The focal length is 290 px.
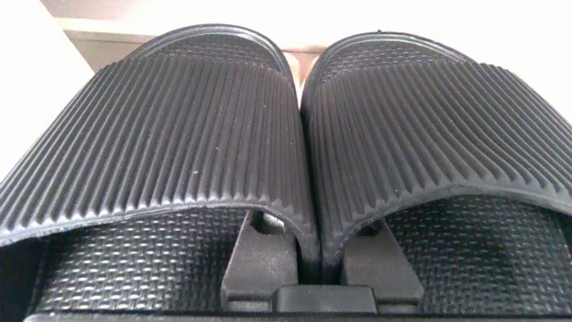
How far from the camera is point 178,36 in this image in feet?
0.438

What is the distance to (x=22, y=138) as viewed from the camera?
24.2 centimetres
